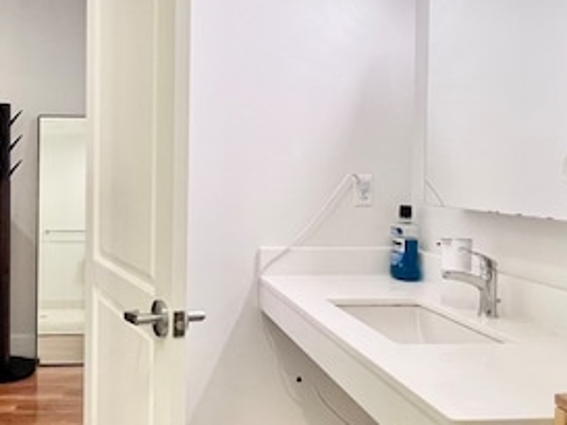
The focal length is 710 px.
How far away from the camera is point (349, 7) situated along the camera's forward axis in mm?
2553

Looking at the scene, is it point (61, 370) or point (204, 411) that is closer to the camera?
point (204, 411)

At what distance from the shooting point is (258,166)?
247 centimetres

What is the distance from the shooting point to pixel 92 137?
2.17 m

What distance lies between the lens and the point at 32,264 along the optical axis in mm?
4290

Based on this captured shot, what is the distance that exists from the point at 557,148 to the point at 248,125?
1018mm

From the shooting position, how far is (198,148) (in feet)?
7.87

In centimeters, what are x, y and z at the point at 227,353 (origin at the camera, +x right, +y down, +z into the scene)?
(-20, 49, 247)

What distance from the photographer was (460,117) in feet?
7.18

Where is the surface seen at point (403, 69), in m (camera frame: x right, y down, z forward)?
(0.40, -0.50, 2.62)

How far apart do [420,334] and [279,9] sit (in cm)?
117

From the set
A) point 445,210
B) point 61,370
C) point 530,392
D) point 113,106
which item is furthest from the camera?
point 61,370

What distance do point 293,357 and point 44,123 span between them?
8.28 ft

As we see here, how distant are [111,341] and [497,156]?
1.17 meters

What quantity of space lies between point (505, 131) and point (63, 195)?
3.03m

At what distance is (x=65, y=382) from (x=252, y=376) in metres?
1.83

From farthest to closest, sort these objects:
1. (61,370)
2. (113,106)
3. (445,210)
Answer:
(61,370), (445,210), (113,106)

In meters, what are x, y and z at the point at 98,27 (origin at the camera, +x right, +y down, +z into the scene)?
(-0.57, -0.57, 2.14)

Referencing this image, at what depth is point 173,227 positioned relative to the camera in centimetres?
149

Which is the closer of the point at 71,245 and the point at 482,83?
the point at 482,83

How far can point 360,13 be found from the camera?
8.41 ft

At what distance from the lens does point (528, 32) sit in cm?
188
